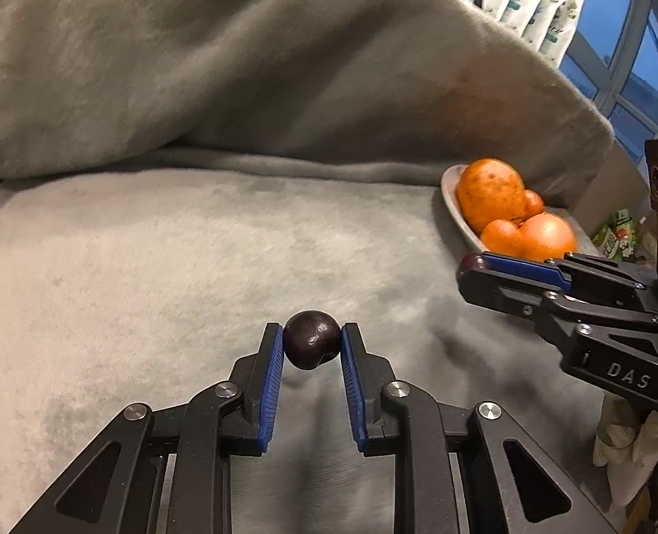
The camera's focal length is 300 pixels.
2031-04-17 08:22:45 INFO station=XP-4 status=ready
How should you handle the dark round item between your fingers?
Hold it with a gentle, steady grip so that it is neither crushed nor dropped.
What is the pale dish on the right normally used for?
It is normally used for holding or serving food.
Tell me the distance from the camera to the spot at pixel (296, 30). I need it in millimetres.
Approximately 151 millimeters.
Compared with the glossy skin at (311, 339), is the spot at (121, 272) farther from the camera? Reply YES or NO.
YES.
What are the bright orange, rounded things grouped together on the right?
They look like oranges or similar citrus fruits.
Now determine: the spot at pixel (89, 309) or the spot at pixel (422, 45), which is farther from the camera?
The spot at pixel (422, 45).
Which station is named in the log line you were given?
The log line names station XP-4.
